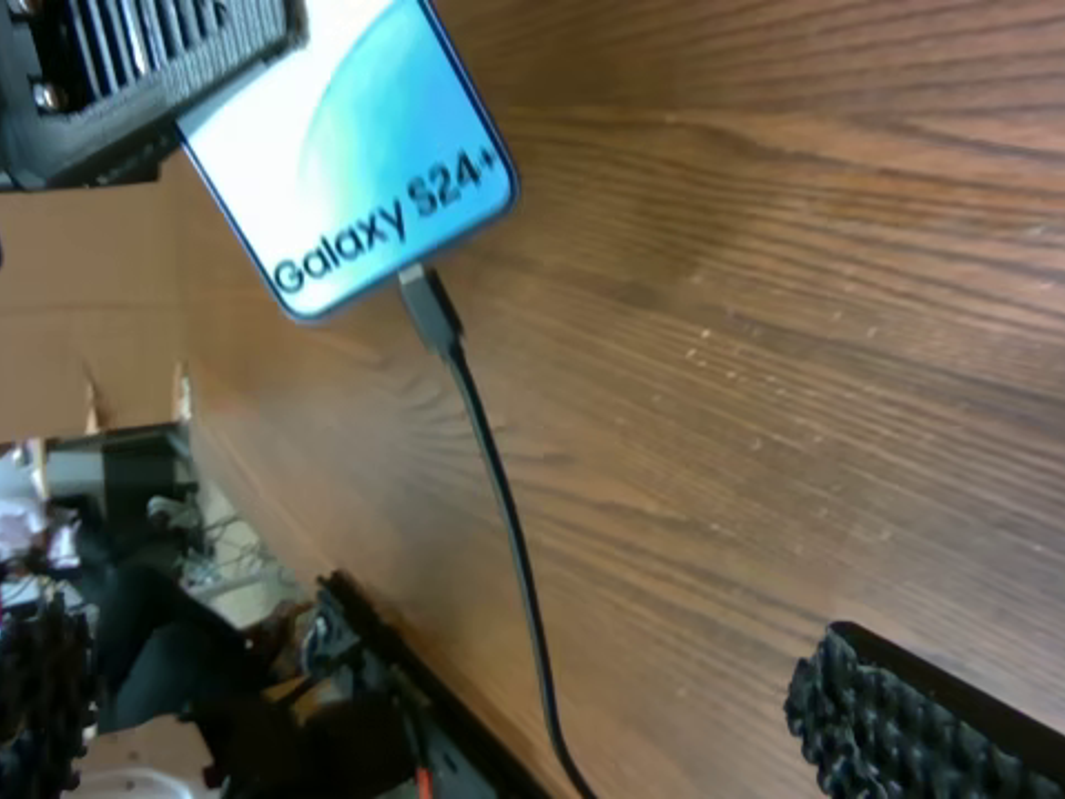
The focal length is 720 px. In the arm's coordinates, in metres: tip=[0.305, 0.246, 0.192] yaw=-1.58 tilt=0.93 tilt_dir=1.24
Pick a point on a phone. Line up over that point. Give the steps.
Phone: at (347, 152)
Spot straight below the gripper: (989, 443)
Offset right in the picture ≈ -0.098 m
Offset up in the picture ≈ 0.080 m
Picture right, in the arm's axes = (cos(yaw), sin(yaw)) = (cos(-1.58), sin(-1.58)) = (-0.009, -1.000)
Picture up, in the arm's axes = (-sin(yaw), cos(yaw)) = (1.000, -0.009)
Move = offset right * picture right + offset up * picture up = -0.098 * (-0.009, -1.000) + 0.080 * (1.000, -0.009) = (0.081, 0.097) m
Target = tip + move = (0.305, 0.246) + (0.081, 0.097) = (0.386, 0.343) m
Length of the move = sqrt(0.081^2 + 0.097^2) = 0.126 m
Lined up before the move (within 0.02 m)? 0.126 >= 0.02, so no
